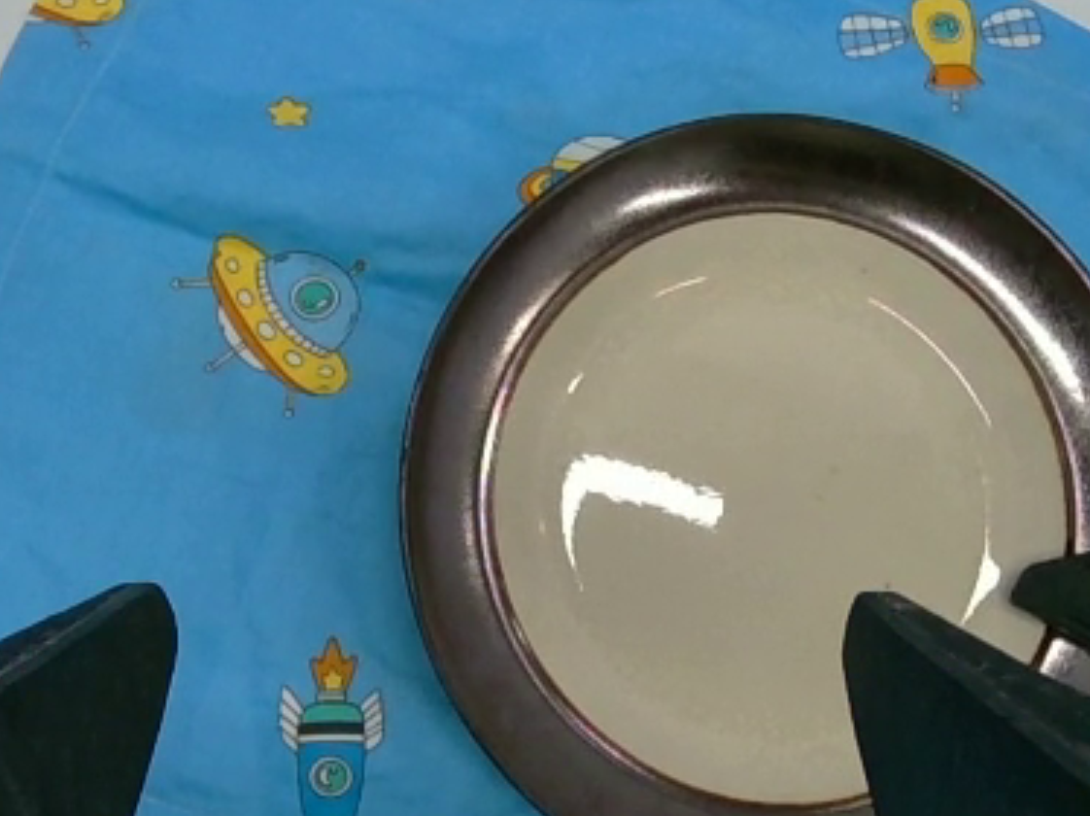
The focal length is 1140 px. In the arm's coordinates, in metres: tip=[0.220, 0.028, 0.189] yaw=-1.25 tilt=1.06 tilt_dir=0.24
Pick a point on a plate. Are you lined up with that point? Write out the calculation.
Plate: at (773, 368)
Where the gripper would land, going straight down: (448, 643)
Error right in the image ~ 0.096 m
Error up in the image ~ 0.082 m
Image right, in the arm's axes = (cos(yaw), sin(yaw)) = (cos(-1.25), sin(-1.25)) = (0.315, -0.949)
Image up, in the arm's axes = (-sin(yaw), cos(yaw)) = (0.949, 0.315)
Move = error right * image right + error up * image up = 0.096 * (0.315, -0.949) + 0.082 * (0.949, 0.315) = (0.108, -0.065) m
Target = tip + move = (0.220, 0.028) + (0.108, -0.065) = (0.328, -0.037) m
Length of the move = sqrt(0.108**2 + (-0.065)**2) = 0.126 m
Lined up (within 0.02 m)? 0.126 >= 0.02, so no
